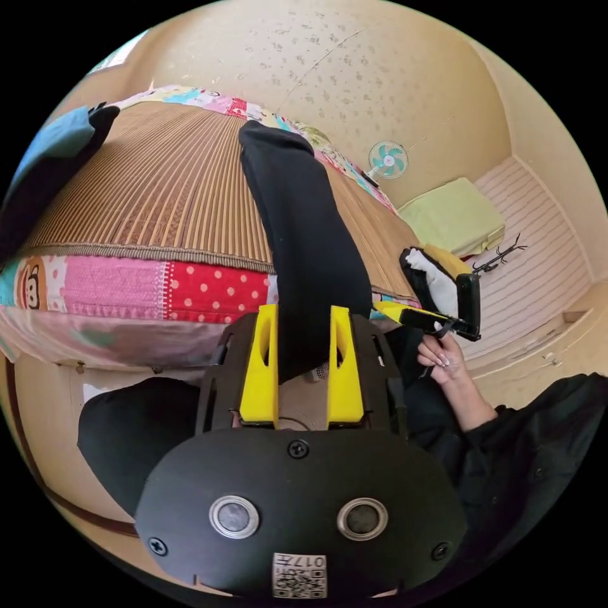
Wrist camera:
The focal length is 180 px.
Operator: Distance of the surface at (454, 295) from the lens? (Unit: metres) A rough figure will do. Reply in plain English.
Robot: From the lens, the surface at (454, 295) is about 0.50 m away.
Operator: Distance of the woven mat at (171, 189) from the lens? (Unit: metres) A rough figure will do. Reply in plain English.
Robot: From the lens, the woven mat at (171, 189) is about 0.15 m away.
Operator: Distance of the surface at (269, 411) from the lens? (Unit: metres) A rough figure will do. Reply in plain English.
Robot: From the lens, the surface at (269, 411) is about 0.06 m away.
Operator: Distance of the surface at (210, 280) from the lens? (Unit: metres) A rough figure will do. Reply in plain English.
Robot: From the lens, the surface at (210, 280) is about 0.15 m away.
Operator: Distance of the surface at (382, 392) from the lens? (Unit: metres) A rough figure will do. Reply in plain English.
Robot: From the lens, the surface at (382, 392) is about 0.07 m away.
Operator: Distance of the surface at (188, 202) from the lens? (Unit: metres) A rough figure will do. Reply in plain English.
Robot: From the lens, the surface at (188, 202) is about 0.16 m away.
